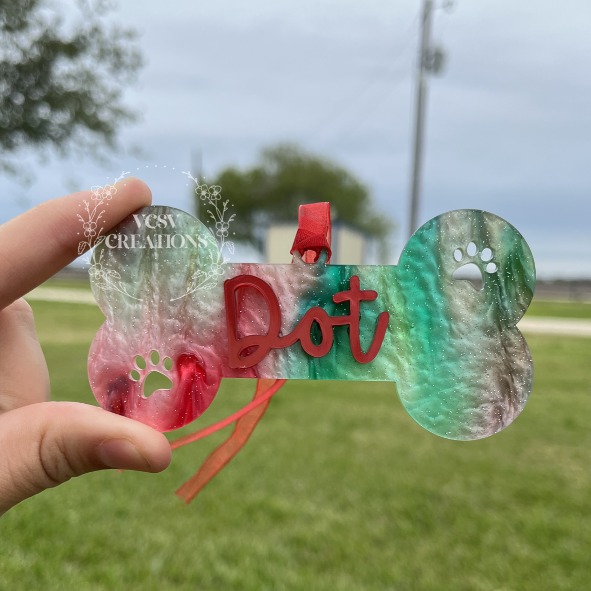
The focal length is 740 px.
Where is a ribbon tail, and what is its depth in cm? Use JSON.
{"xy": [232, 441], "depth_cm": 20.4}
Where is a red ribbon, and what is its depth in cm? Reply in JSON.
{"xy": [265, 389], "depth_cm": 19.9}
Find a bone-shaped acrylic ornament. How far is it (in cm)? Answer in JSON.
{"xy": [315, 320], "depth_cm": 18.2}
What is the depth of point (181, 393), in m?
0.184
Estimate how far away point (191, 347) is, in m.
0.185
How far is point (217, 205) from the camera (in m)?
0.187
